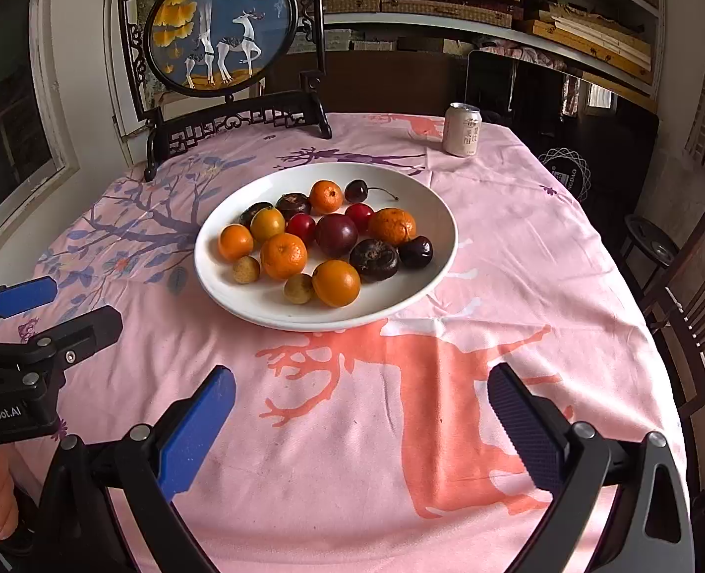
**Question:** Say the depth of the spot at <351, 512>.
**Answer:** Approx. 14.5cm

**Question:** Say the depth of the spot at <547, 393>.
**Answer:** Approx. 18.3cm

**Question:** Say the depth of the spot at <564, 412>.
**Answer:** Approx. 16.8cm

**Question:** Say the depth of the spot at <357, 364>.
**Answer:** Approx. 21.9cm

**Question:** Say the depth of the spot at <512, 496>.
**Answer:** Approx. 13.8cm

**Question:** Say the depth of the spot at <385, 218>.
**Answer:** Approx. 27.5cm

